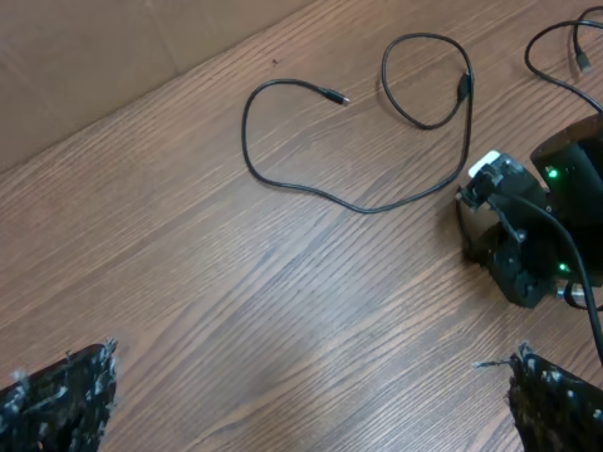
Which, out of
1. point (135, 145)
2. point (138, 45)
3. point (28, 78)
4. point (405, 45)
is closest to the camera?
point (28, 78)

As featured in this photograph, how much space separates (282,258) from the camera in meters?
0.464

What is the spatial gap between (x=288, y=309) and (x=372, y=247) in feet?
0.387

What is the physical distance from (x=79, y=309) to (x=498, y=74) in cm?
58.5

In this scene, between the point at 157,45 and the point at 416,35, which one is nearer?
the point at 157,45

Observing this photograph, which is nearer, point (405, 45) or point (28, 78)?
point (28, 78)

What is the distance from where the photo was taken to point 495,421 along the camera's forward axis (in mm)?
417

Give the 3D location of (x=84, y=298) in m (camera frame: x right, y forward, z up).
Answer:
(-0.236, 0.453, -0.079)

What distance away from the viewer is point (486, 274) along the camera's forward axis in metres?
0.458

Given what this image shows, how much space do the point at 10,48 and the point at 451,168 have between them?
473 millimetres

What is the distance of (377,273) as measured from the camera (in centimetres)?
45.9

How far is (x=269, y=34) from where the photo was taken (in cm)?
54.3

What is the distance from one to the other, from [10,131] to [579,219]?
551 mm

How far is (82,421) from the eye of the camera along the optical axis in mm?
84

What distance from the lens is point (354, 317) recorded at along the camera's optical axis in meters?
0.446

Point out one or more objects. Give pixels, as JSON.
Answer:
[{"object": "cables", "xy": [245, 141]}]

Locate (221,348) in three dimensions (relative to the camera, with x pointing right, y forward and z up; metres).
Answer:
(-0.085, 0.438, -0.131)

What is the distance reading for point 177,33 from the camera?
475 mm
